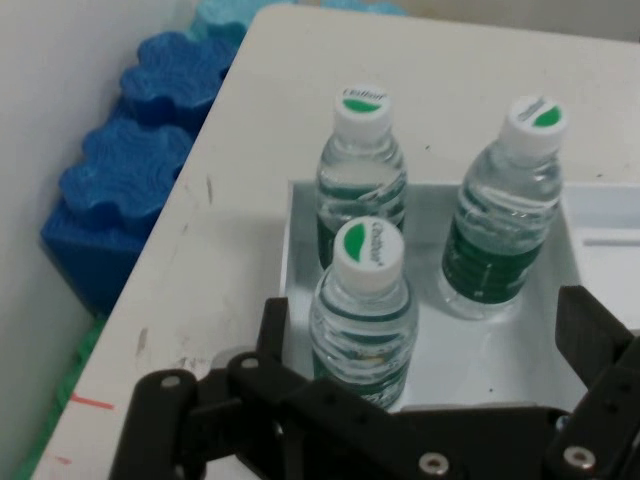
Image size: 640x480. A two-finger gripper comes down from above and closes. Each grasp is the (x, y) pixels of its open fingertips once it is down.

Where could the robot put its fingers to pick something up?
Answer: [[470, 150], [573, 177]]

